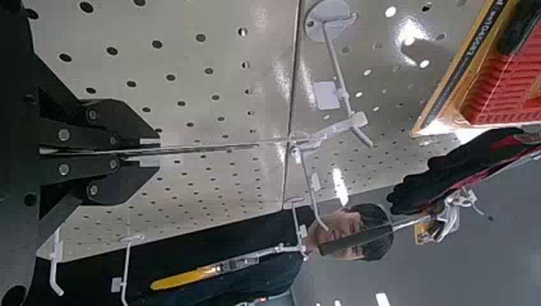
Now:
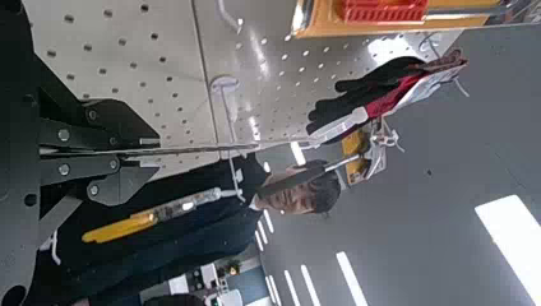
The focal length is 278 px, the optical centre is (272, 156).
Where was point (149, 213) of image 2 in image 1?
[215, 266]
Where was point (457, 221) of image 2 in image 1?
[528, 279]
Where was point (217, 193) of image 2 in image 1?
[279, 247]
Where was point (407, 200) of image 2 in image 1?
[463, 247]
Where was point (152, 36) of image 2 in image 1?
[249, 112]
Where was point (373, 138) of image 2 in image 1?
[448, 200]
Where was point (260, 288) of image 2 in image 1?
out of view
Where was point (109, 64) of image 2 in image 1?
[204, 135]
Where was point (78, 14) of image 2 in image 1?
[190, 99]
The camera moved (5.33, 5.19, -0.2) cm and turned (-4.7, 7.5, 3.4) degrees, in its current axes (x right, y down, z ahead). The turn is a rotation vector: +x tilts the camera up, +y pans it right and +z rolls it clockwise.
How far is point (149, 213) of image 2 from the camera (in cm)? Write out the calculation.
Match in image 1: (215, 266)
Lens distortion: small
Corrected for the turn = (215, 266) rotated by (4.7, -7.5, -3.4) degrees = (184, 248)
Parallax in x = 184 - 149 = 35 px
Pixels from centre = 184 - 272 = -88 px
Depth = (focal length * move right - pixels from centre * move ahead) / parallax = (278 * 5.33 - (-88) * (-0.2)) / 35 = (1481.74 - 17.6) / 35 = 1464.14 / 35 = 41.8 cm
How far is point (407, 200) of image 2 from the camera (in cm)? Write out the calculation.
Match in image 1: (463, 247)
Lens distortion: small
Corrected for the turn = (463, 247) rotated by (4.7, -7.5, -3.4) degrees = (414, 207)
Parallax in x = 414 - 407 = 7 px, too small to triangulate
Estimated depth: about 189.0 cm
